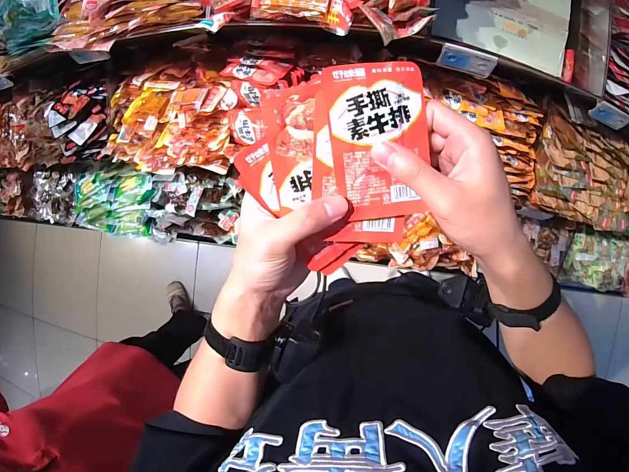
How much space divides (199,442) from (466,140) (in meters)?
0.350

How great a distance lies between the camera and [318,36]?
20.83 inches

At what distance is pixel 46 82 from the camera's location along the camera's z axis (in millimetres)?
609

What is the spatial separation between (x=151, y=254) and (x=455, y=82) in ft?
4.897

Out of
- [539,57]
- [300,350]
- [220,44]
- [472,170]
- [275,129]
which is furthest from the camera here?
[220,44]

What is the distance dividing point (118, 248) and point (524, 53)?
1771 mm

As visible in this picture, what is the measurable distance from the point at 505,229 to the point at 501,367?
16.1 centimetres

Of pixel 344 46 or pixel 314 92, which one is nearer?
pixel 314 92

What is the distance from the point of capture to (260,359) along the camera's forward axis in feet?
0.999

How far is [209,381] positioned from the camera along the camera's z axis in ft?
0.989

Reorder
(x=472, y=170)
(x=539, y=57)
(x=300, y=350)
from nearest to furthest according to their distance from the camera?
(x=472, y=170), (x=300, y=350), (x=539, y=57)

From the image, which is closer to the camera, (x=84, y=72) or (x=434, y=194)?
(x=434, y=194)

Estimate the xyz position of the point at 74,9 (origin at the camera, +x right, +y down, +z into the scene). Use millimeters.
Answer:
(-385, -376, 357)

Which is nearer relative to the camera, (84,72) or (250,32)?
(250,32)

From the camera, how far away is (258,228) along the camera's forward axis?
0.238 m

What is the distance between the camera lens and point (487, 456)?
6.99 inches

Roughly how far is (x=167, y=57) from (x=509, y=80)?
67.1 centimetres

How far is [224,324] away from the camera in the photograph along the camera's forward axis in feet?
0.939

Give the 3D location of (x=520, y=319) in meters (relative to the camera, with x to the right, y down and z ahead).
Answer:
(0.181, 0.071, 0.255)

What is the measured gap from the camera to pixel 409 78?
8.15 inches

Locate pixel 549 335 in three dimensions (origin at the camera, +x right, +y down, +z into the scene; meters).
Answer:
(0.216, 0.087, 0.251)

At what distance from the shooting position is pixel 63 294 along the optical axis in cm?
155.5

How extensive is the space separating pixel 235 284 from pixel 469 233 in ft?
0.595
